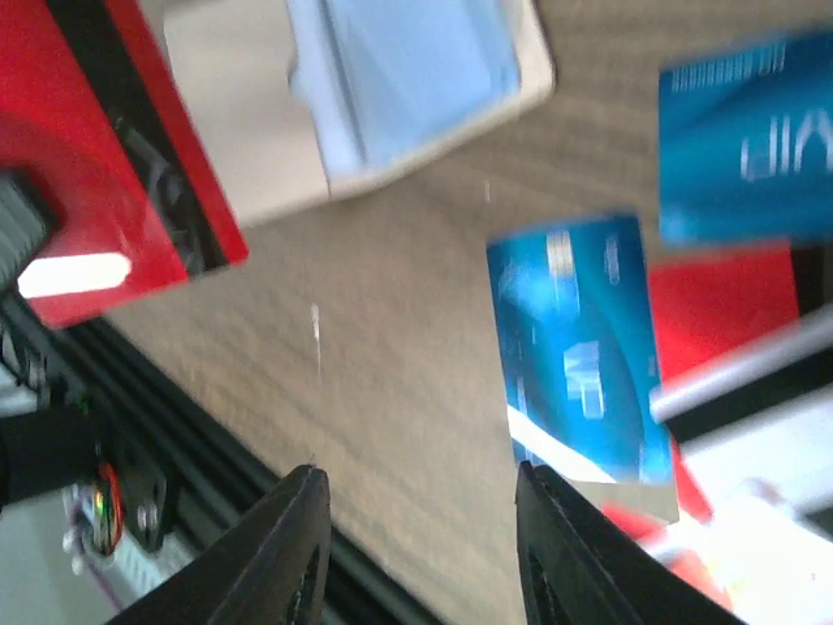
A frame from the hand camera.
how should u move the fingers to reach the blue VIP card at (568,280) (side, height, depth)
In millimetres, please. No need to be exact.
49 to the right, 9 up and 89 forward
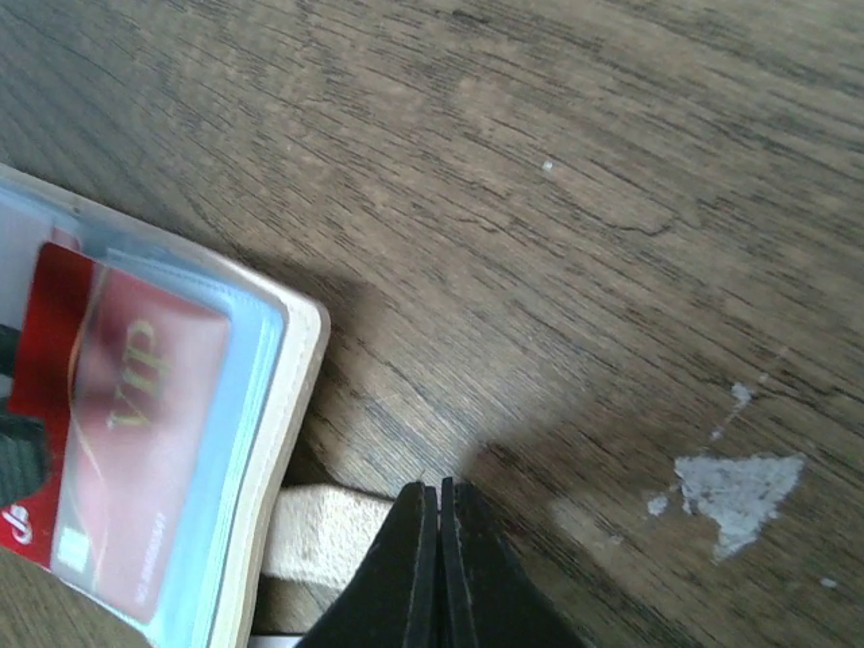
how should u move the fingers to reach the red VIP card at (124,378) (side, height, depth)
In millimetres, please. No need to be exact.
74 to the left, 7 up and 34 forward
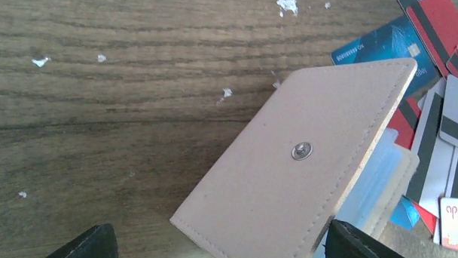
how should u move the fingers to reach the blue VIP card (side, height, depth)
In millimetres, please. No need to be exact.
129 to the right, 43 up and 154 forward
